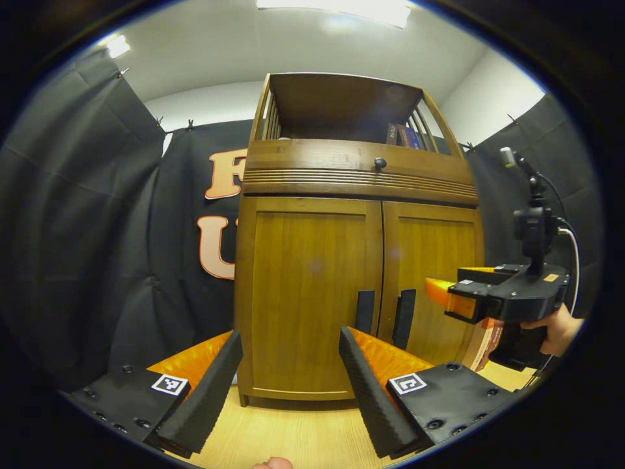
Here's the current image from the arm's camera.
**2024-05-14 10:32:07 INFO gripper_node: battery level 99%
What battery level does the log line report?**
The log line reports a battery level of 99%.

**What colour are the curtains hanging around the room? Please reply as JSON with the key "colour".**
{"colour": "black"}

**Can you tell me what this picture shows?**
A fisheye view of a wooden cabinet with closed doors, with gripper jaws in the foreground and a hand holding another gripper device on the right.

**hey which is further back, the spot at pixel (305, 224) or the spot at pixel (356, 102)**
The spot at pixel (356, 102).

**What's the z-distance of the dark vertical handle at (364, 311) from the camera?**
About 34.6 cm.

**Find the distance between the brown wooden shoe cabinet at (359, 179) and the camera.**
About 41.4 cm.

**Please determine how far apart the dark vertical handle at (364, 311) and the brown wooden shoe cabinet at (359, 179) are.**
About 29.4 cm.

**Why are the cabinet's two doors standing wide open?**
They aren't; both doors are closed.

